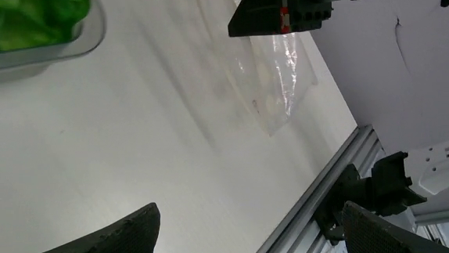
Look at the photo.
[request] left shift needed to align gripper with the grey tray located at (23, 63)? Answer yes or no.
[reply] Yes
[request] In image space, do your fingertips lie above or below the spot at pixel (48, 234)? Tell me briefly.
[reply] The fingertips appear above the spot at pixel (48, 234) in the image.
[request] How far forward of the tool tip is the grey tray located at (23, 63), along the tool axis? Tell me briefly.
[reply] Approx. 9.7 cm.
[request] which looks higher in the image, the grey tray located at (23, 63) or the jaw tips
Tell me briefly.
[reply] In the image, the grey tray located at (23, 63) appears higher than the jaw tips.
